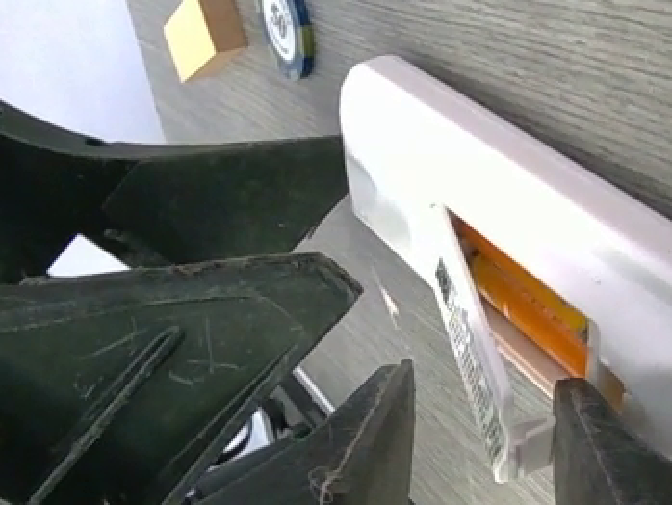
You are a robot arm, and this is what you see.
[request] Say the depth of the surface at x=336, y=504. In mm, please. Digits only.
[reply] 86
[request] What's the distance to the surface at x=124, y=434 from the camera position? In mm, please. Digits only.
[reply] 194
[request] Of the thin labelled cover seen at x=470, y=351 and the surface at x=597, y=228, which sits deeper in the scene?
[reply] thin labelled cover seen at x=470, y=351
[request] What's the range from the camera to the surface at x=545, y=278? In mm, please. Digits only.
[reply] 144
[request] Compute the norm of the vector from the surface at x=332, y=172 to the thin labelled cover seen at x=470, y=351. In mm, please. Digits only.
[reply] 113
